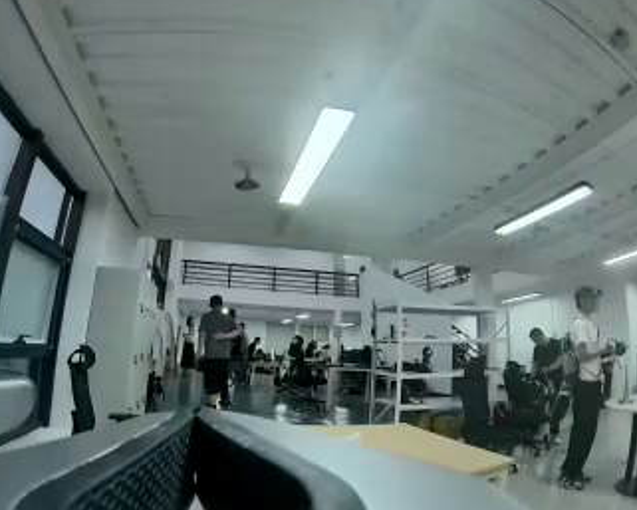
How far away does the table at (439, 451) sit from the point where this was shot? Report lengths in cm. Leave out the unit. 150.0
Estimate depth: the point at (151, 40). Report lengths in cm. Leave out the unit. 127.1
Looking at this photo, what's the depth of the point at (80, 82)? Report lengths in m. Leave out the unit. 1.263
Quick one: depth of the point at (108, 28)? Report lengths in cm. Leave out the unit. 111.1
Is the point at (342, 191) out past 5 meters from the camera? no
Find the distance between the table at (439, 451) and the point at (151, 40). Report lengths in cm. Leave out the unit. 269.6
